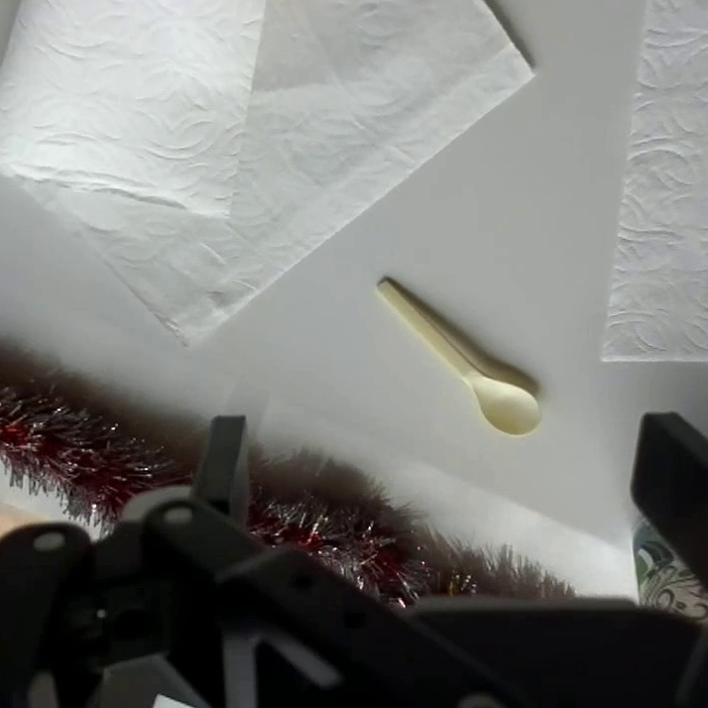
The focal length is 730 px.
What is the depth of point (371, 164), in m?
0.424
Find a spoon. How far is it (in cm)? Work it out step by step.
Pixel: (504, 389)
Endpoints: (387, 278), (535, 426)
Apparent size = √((535 - 387)² + (426 - 278)²) = 209 px
Physical size ≈ 14.5 cm
Depth = focal length × physical size / apparent size = 730 × 14.5 / 209 = 50.6 cm
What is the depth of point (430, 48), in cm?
38.5
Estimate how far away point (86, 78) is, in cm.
39.3
